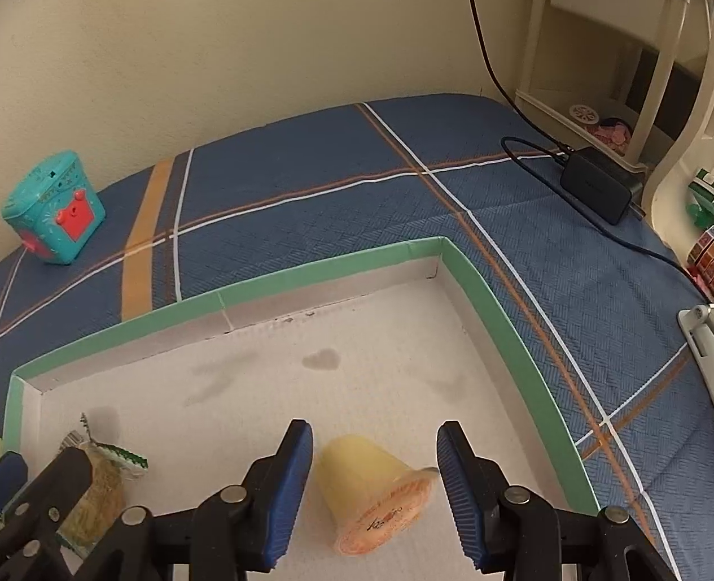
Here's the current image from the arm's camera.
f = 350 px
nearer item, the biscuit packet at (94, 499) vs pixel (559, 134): The biscuit packet at (94, 499)
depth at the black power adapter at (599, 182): 23.1 centimetres
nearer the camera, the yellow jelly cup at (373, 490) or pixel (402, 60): The yellow jelly cup at (373, 490)
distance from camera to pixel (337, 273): 18.0 centimetres
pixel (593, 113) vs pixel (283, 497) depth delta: 34.1 centimetres
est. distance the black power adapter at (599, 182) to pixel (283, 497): 30.9 centimetres
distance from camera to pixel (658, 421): 13.4 centimetres
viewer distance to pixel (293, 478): 8.4 centimetres
